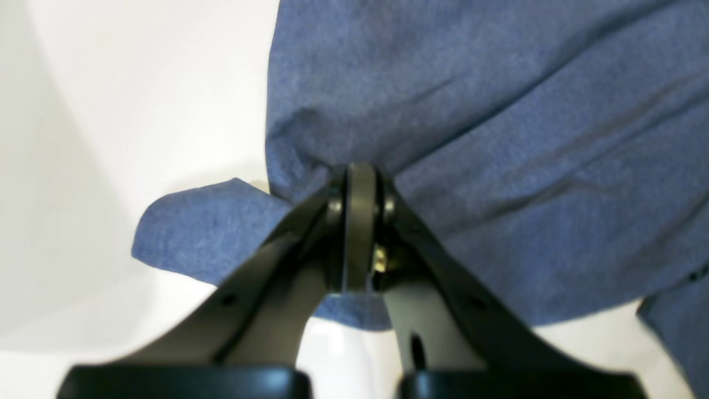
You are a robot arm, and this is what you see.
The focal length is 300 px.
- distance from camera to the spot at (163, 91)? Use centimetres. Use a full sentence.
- In camera coordinates, the spot at (163, 91) has a depth of 24.3cm.
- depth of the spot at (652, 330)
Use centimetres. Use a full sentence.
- Relative to the camera, the spot at (652, 330) sits at a depth of 20.2cm.
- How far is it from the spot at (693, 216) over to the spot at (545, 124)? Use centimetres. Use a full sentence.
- The actual distance between the spot at (693, 216) and the spot at (545, 124) is close to 12.0cm.
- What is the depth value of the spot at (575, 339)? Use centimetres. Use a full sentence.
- Looking through the camera, the spot at (575, 339) is about 20.2cm away.
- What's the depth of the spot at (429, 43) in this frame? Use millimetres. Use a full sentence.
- Relative to the camera, the spot at (429, 43) sits at a depth of 206mm.
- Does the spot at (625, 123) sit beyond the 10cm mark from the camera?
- Yes
